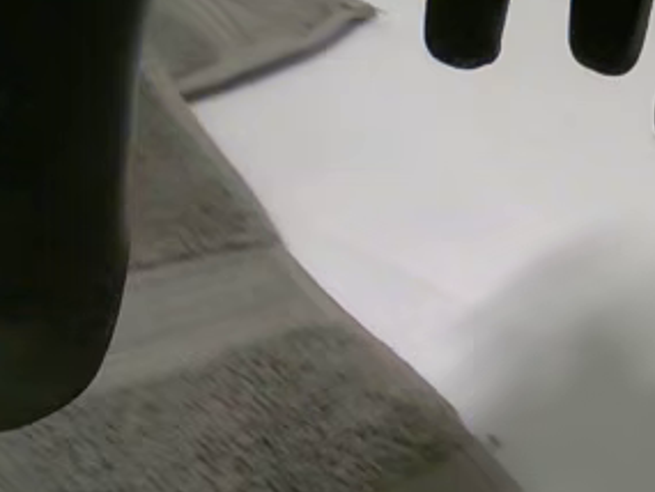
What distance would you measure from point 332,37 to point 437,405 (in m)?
0.218

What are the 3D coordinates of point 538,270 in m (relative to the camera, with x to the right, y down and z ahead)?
(0.057, 0.006, 0.241)

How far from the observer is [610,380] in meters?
0.203

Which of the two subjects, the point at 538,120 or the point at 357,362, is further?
the point at 538,120

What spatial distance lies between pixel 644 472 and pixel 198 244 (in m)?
0.122

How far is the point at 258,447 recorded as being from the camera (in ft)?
0.586

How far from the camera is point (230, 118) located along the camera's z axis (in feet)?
1.025

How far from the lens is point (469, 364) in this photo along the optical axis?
20.7 cm

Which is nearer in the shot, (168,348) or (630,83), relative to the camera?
(168,348)

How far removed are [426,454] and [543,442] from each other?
1.03 inches

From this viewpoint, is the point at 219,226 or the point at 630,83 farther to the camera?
the point at 630,83

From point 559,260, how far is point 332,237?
0.063 metres

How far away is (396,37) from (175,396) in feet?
0.759

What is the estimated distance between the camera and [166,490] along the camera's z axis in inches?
6.71

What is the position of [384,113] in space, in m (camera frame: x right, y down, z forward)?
(0.021, -0.046, 0.321)

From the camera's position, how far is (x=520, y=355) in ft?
0.692

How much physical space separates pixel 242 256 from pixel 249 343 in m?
0.036

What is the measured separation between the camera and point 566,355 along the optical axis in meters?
0.211

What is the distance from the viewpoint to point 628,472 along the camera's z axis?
0.586ft

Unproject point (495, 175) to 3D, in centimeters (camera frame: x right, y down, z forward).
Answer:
(5.3, -2.2, 28.5)

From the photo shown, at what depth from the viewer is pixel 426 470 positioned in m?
0.177
